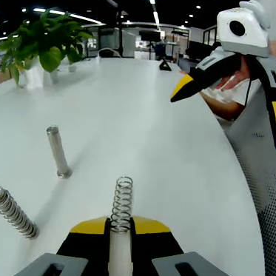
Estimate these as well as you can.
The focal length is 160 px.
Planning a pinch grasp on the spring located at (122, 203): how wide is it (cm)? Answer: Roughly 1.7 cm.
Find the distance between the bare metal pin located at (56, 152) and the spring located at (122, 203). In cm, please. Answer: They're about 8.0 cm apart.
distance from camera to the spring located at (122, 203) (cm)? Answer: Around 14.0 cm.
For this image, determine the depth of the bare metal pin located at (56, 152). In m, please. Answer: It's about 0.147 m away.
